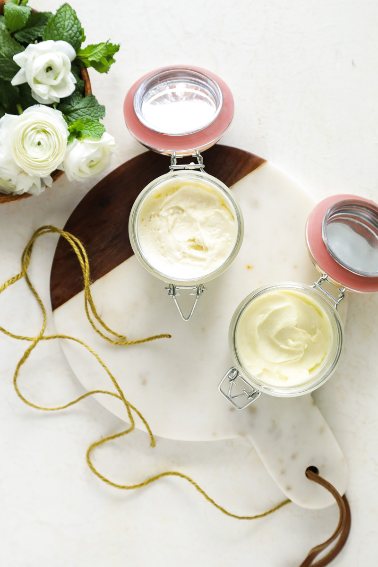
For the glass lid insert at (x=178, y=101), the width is 2.8 inches.
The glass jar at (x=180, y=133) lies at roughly 16.0 inches from the camera.
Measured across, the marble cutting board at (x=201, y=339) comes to 8.3 inches.
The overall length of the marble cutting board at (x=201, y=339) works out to 12.5 inches.
